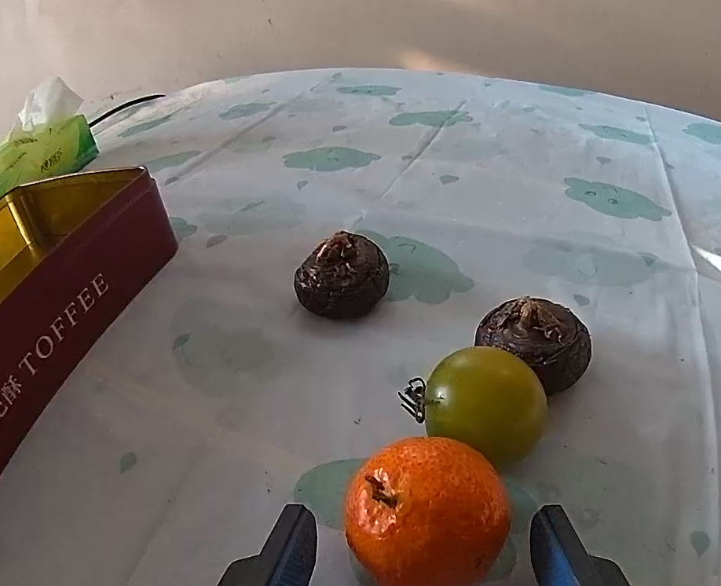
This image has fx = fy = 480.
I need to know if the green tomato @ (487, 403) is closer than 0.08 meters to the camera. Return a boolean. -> False
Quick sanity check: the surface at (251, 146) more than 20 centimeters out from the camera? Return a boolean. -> True
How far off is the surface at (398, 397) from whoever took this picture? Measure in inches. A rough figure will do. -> I'd estimate 6 inches.
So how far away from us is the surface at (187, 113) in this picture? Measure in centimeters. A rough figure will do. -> Somewhere near 52 centimeters.
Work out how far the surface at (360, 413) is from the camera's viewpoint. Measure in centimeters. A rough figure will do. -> Around 16 centimeters.
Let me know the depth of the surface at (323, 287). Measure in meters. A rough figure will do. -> Approximately 0.19 meters.
